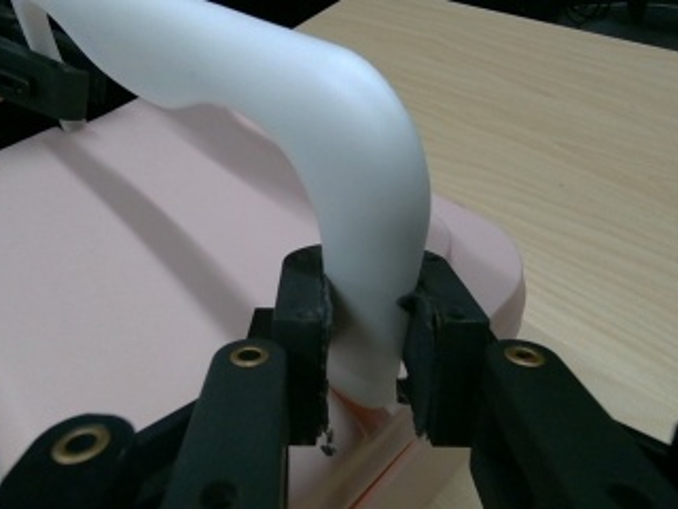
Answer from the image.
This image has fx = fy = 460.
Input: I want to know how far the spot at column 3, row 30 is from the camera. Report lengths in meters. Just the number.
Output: 0.201
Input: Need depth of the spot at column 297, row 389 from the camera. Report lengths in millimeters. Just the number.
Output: 75
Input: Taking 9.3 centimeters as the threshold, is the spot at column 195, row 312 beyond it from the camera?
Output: yes
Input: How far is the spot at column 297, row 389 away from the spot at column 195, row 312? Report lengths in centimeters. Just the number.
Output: 7.9
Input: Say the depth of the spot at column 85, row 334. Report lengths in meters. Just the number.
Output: 0.142
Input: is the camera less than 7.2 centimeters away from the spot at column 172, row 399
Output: no
